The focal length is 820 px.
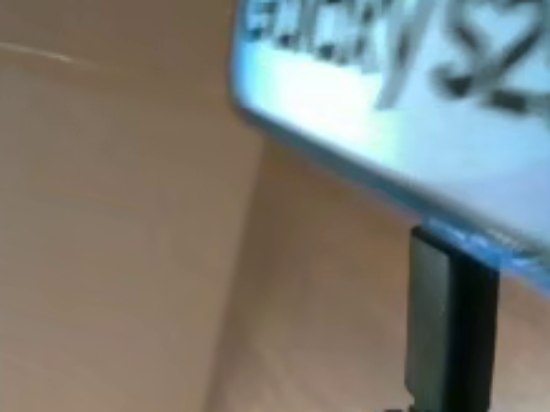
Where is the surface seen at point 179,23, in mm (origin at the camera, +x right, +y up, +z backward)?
(-87, 173, -798)

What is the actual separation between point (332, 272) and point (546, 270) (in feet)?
2.046

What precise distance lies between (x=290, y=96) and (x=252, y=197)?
0.787 meters

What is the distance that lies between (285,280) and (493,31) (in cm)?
71.6

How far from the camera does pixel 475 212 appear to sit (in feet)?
0.183

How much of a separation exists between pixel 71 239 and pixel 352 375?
34.8 centimetres

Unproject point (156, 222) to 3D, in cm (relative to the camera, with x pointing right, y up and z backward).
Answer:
(-11.1, -1.5, -85.5)

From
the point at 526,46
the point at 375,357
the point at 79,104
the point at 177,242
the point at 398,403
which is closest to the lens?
the point at 526,46

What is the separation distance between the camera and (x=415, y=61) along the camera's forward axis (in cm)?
6.4

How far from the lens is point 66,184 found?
0.820m

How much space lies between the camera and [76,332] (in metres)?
0.871

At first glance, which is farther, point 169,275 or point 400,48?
point 169,275

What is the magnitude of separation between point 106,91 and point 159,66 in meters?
0.053

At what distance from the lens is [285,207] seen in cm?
79.1

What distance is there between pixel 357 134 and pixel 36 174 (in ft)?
2.520

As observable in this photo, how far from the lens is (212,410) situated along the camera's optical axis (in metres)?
0.904

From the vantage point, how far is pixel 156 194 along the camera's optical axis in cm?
84.5

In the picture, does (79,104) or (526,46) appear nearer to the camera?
(526,46)

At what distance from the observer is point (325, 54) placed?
0.260 feet

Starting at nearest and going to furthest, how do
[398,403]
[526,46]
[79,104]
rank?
[526,46]
[398,403]
[79,104]

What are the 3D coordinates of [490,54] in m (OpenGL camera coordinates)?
(0.015, 0.011, -0.055)

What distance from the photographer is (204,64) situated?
0.816m

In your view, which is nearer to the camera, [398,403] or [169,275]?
[398,403]
